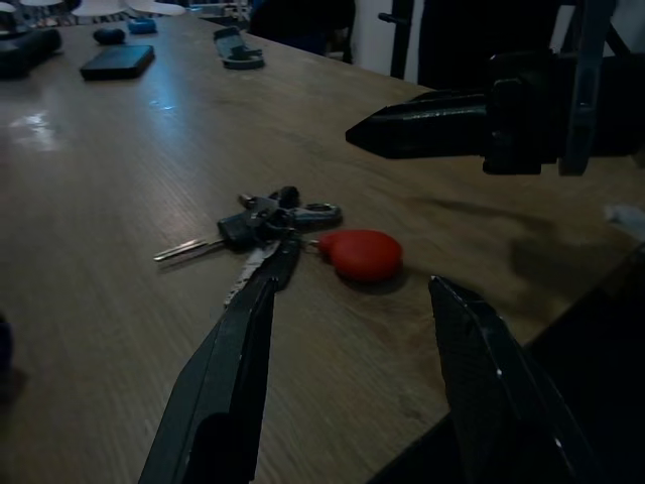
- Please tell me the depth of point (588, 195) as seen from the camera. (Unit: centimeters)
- Maybe 31.6 cm.
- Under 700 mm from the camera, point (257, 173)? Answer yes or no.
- Yes
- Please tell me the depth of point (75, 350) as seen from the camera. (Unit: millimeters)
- I'd say 189 mm.
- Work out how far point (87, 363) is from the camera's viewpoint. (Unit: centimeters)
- Approximately 18.4 cm.
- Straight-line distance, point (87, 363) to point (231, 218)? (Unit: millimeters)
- It's about 122 mm.
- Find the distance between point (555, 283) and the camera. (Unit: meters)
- Approximately 0.231 m.
